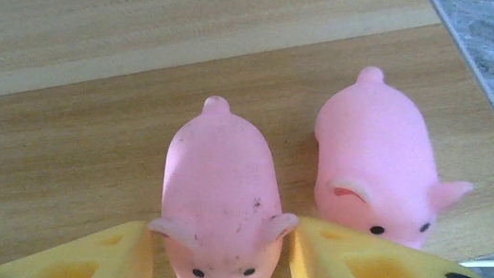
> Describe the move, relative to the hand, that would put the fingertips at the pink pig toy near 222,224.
Right by 0.0 inches; up by 0.5 inches; back by 0.4 inches.
